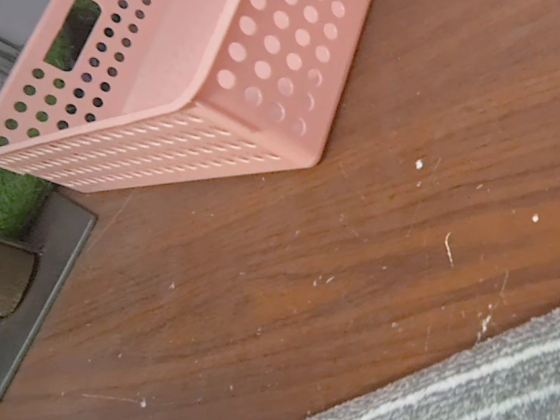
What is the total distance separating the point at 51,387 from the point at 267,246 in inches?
9.06

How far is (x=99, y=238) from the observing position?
1.810ft

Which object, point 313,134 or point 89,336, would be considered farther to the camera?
point 89,336

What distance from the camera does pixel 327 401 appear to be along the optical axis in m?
0.277

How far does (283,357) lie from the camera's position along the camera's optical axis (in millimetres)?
313

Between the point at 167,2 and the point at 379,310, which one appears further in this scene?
the point at 167,2

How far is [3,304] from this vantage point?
0.601 meters

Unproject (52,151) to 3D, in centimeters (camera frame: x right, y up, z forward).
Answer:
(-14.4, 4.0, 47.5)

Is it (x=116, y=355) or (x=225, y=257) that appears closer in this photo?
(x=225, y=257)

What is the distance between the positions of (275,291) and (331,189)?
60 millimetres

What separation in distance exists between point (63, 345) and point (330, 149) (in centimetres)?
27.9

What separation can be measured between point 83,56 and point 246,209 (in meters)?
0.295

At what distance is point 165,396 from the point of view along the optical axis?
384 mm

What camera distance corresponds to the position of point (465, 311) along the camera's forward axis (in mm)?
230

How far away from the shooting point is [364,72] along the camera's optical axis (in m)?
0.350

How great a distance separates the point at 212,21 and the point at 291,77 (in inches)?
9.40

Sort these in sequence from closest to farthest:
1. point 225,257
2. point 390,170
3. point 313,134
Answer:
point 390,170, point 313,134, point 225,257

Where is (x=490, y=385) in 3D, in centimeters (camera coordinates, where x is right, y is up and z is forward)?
(7.2, -5.8, 19.4)

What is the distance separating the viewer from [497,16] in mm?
275

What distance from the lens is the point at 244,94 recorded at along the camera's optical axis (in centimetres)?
31.8

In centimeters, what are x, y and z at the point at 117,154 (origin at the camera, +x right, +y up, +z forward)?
(-9.8, 3.5, 44.0)

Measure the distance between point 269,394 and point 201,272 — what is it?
116 mm

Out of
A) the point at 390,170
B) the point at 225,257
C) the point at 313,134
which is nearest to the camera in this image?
the point at 390,170
